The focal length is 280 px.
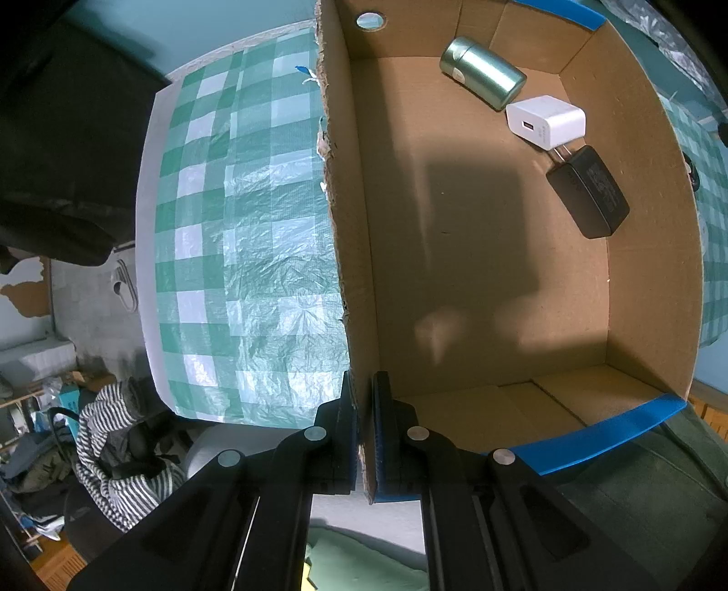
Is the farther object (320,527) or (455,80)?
(320,527)

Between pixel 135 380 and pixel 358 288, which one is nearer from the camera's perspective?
pixel 358 288

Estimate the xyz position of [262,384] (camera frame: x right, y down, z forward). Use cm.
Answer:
(-8.5, 6.7, 21.9)

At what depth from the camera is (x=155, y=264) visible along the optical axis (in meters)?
0.22

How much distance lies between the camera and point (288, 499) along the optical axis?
0.171ft

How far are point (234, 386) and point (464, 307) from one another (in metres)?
0.20

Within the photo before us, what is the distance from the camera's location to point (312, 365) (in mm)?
213

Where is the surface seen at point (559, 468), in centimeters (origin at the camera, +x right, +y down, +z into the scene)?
(8.6, 7.1, 8.3)

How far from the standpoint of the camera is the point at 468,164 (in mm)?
184

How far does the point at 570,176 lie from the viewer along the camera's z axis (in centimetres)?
14.6

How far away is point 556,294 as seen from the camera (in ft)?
0.62

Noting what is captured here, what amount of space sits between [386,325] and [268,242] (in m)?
0.11

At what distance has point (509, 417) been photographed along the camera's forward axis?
0.15 m

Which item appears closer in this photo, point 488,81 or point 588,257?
point 488,81

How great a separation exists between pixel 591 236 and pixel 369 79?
230 mm

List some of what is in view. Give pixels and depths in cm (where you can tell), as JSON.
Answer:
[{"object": "green metal canister", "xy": [482, 73]}, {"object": "box", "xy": [351, 255]}, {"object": "checked tablecloth", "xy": [246, 246], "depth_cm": 20.9}, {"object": "white charger", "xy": [546, 122], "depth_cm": 13.0}, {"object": "black adapter", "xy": [589, 193], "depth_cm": 13.9}]

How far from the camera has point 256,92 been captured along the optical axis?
192 mm

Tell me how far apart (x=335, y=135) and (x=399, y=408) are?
108mm
